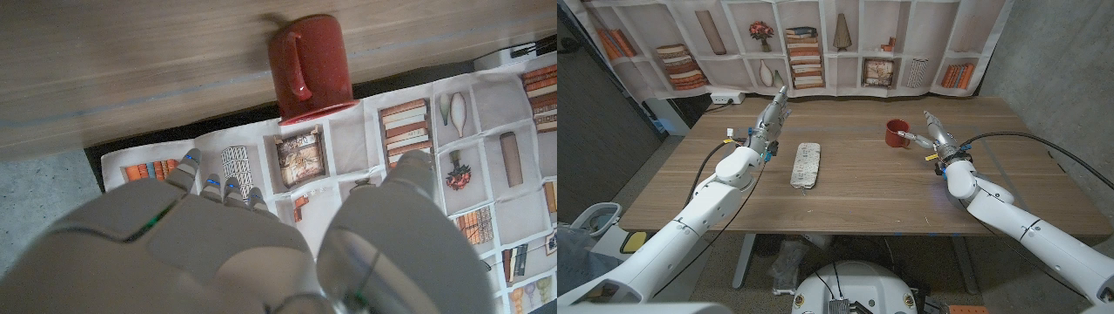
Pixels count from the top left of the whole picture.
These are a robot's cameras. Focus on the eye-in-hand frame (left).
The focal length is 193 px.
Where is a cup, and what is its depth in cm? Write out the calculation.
Pixel: (310, 70)
Edge pixels: (272, 70), (346, 56)
Size in the image = sqrt((346 - 272)^2 + (70 - 56)^2) = 75 px
Real size ≈ 7.4 cm
Distance from the camera = focal length * real size / size in the image = 193 * 7.4 / 75 = 19.0 cm
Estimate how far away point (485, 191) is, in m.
0.62
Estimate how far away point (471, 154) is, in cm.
61.1
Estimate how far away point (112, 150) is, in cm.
48.1
